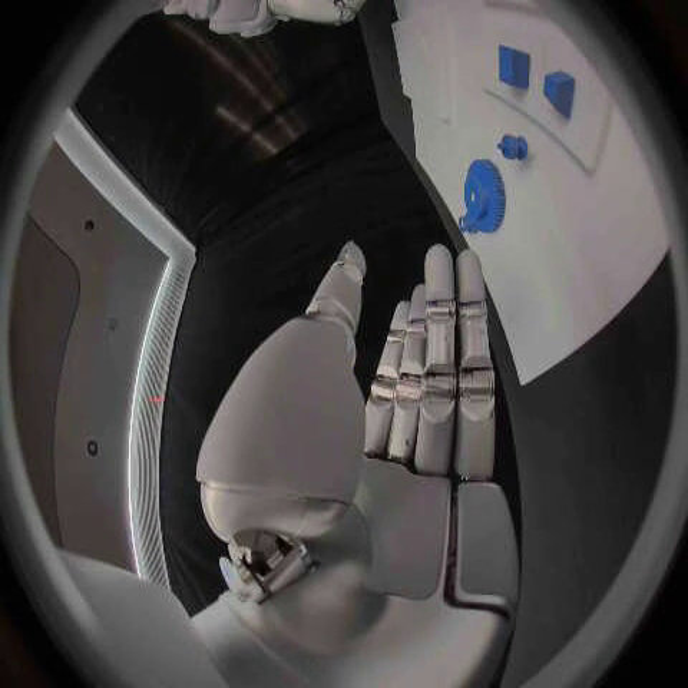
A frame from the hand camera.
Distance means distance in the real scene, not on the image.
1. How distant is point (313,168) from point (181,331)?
1.68 m.
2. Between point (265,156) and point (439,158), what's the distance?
1.66 m.
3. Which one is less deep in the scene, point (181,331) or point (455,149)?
Point (455,149).
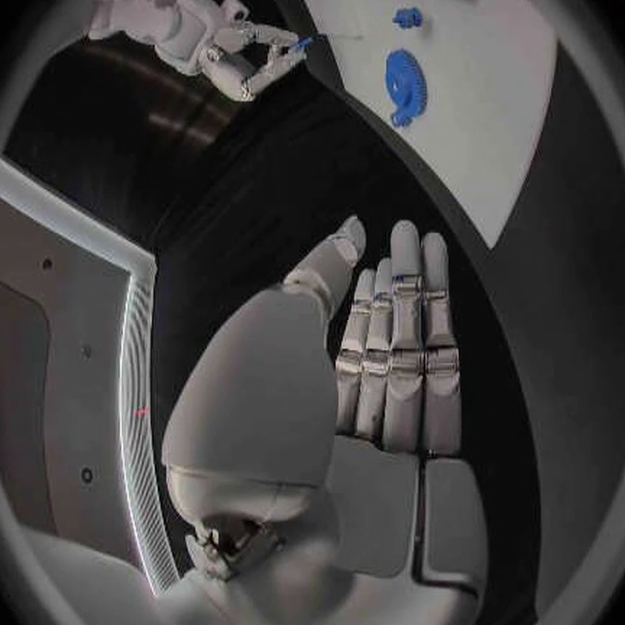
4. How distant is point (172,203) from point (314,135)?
1.44 m.
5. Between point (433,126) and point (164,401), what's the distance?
1.86 m.
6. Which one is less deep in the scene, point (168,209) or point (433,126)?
Point (433,126).
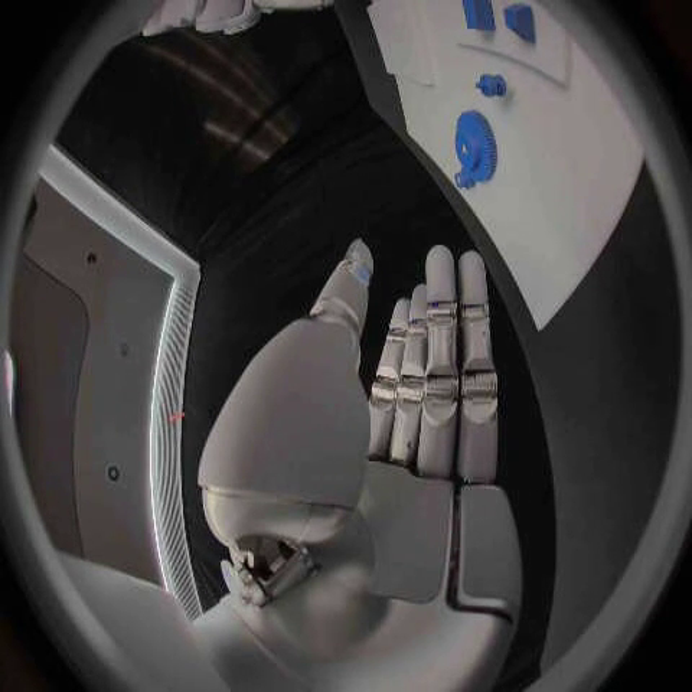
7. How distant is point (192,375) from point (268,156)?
1.64 m.
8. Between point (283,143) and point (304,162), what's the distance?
0.25 m.
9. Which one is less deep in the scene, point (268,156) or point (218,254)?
Point (268,156).
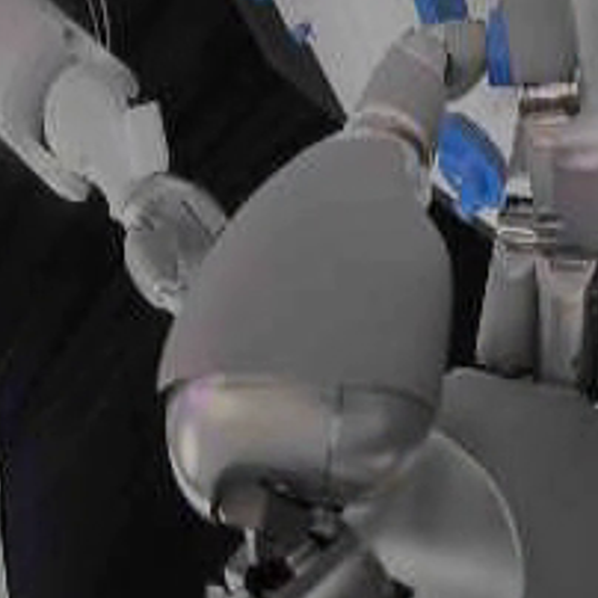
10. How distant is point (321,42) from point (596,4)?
0.27 m.
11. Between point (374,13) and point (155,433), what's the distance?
1.42 m.
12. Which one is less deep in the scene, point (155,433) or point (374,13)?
Point (374,13).
